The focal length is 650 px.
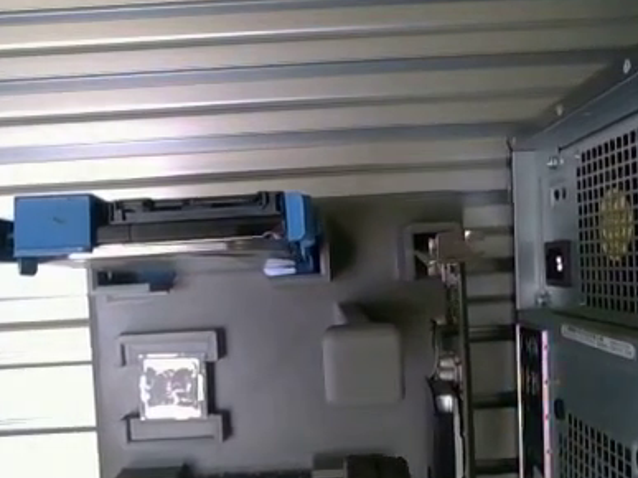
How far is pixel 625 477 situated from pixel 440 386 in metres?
0.093

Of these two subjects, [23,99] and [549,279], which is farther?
[23,99]

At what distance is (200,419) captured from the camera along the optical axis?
0.359m

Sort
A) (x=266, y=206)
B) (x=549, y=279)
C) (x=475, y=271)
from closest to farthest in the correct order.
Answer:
(x=266, y=206), (x=549, y=279), (x=475, y=271)

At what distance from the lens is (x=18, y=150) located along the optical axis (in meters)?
0.384

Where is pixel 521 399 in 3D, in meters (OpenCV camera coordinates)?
(0.114, 0.091, 0.360)

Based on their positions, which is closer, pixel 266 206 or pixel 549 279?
pixel 266 206

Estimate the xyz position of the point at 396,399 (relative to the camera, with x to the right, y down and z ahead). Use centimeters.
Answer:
(2.8, 5.9, 23.4)

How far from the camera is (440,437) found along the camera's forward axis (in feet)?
0.975

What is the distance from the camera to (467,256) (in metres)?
0.277

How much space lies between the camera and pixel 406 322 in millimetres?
370

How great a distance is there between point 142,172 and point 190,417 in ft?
0.470

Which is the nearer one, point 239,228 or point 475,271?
point 239,228

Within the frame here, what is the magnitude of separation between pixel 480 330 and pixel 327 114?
0.505ft

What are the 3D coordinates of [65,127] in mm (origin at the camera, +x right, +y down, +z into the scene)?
(-148, -64, 384)

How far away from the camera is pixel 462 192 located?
380 millimetres

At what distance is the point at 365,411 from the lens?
1.205ft

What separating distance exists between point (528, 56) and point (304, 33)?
0.131 m

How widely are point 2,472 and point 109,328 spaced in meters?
0.108

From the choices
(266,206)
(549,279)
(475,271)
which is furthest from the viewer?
(475,271)

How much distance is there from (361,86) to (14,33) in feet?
0.673

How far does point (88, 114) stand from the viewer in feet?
1.262

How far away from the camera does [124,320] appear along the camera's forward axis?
0.370 metres
